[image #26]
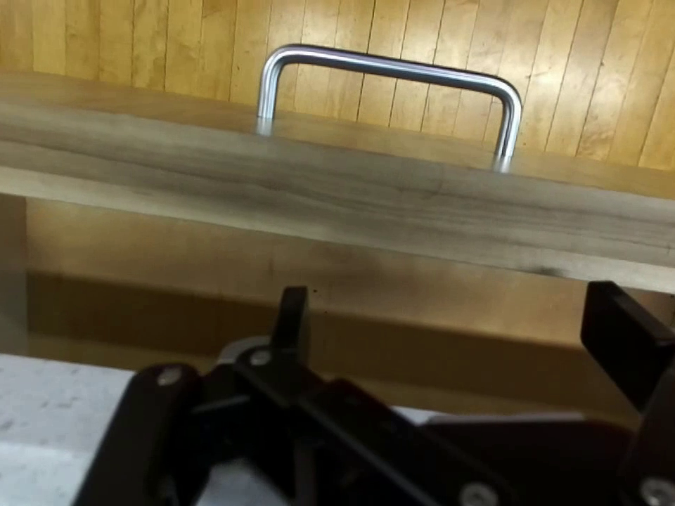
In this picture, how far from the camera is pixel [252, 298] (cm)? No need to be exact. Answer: 27
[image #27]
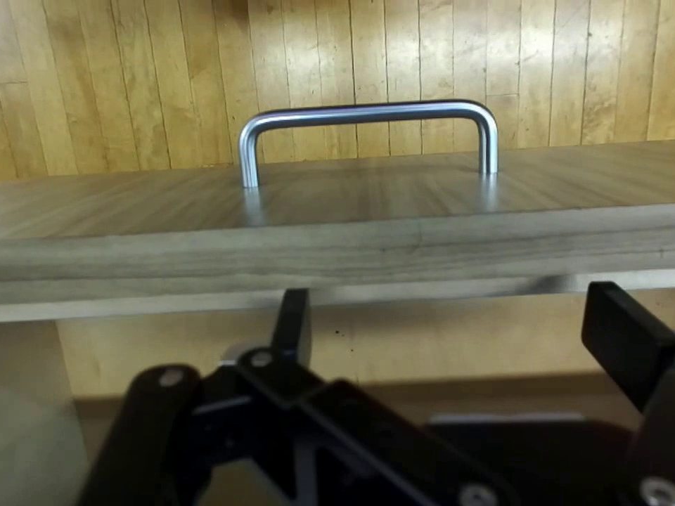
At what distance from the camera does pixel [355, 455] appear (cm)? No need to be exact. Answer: 8
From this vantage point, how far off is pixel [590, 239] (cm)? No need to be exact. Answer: 15
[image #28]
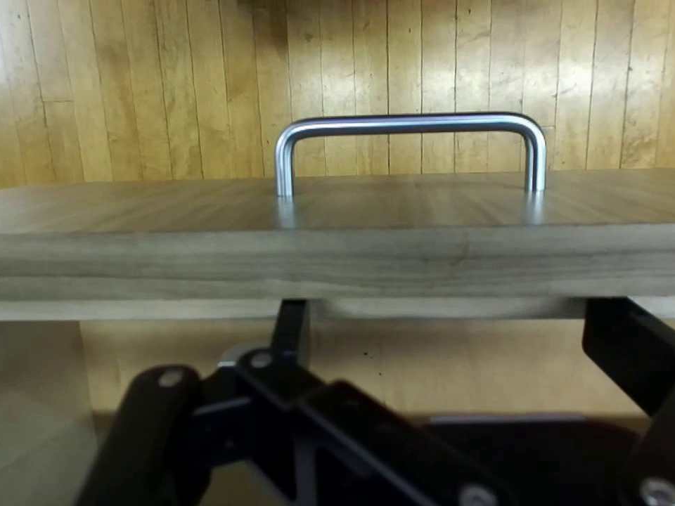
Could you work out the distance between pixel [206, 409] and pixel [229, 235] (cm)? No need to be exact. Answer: 5
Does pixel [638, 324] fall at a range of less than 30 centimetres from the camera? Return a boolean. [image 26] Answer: true
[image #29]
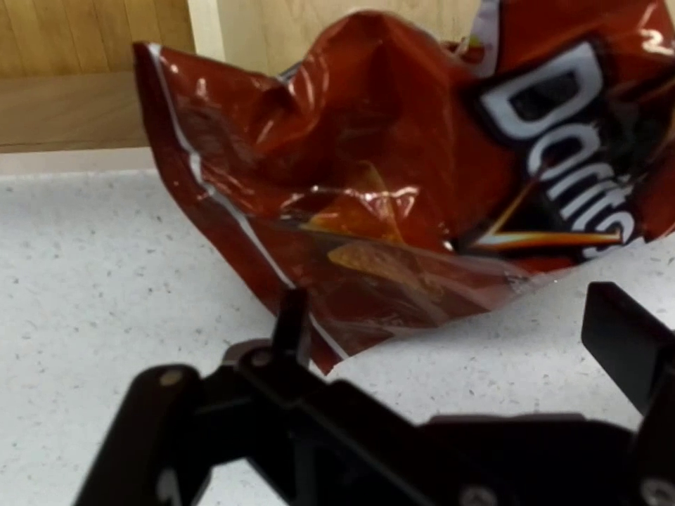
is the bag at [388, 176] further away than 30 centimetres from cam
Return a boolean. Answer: false
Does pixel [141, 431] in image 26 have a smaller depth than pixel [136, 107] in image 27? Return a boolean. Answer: true
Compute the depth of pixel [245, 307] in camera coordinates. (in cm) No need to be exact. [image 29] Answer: 21
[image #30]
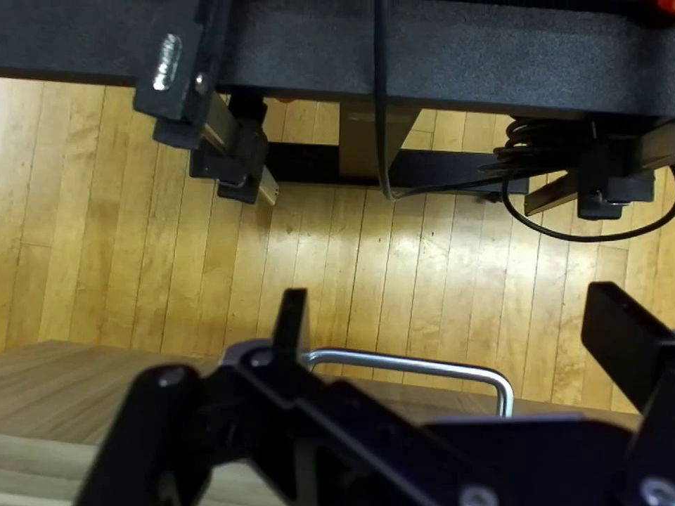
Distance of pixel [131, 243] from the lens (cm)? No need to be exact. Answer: 99
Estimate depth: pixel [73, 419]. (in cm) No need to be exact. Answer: 20
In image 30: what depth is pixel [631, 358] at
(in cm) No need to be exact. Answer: 13
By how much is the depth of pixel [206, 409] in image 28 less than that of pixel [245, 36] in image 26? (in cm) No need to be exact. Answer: 78
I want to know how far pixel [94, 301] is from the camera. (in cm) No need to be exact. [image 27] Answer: 16
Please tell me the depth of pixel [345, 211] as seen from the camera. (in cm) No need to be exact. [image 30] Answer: 99
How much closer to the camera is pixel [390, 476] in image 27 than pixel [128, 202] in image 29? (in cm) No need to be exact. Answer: 12
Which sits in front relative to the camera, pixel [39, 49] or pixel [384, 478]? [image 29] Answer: pixel [384, 478]
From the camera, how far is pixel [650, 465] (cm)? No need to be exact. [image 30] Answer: 7
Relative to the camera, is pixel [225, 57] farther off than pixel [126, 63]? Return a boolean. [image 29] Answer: false
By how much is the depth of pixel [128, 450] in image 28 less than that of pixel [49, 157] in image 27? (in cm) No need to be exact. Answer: 87
